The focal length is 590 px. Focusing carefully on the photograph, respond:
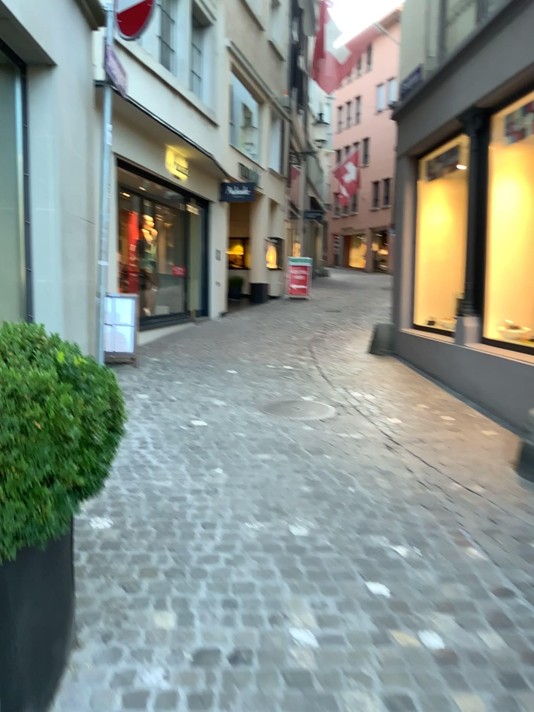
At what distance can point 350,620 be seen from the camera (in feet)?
7.36

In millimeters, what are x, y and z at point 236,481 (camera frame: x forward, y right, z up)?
(3596, -179, -809)

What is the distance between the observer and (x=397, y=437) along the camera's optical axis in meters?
4.66

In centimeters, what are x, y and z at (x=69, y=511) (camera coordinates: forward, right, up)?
(146, -49, -40)

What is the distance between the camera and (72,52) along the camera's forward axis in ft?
12.4

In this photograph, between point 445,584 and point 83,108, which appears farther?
point 83,108

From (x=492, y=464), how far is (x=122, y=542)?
2587 mm

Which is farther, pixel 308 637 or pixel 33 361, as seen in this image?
pixel 308 637

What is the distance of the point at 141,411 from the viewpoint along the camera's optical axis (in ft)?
16.4

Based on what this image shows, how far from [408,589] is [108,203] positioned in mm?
3334

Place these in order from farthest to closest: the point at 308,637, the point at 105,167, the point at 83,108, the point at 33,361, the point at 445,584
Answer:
the point at 105,167 > the point at 83,108 > the point at 445,584 > the point at 308,637 > the point at 33,361

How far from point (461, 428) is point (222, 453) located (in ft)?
6.91

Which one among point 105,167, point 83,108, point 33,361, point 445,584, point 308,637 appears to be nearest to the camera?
point 33,361

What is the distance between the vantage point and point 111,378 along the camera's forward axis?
1.66 meters

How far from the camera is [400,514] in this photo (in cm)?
322

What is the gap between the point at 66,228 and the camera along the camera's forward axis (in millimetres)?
3926

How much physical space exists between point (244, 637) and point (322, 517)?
3.63ft

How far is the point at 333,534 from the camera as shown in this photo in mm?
2957

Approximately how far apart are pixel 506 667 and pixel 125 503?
1.99 metres

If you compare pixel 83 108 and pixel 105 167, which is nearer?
pixel 83 108

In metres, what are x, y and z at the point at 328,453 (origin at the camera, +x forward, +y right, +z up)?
(4.22, 0.44, -0.75)

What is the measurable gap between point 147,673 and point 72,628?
28cm

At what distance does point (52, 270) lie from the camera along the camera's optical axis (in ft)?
12.7
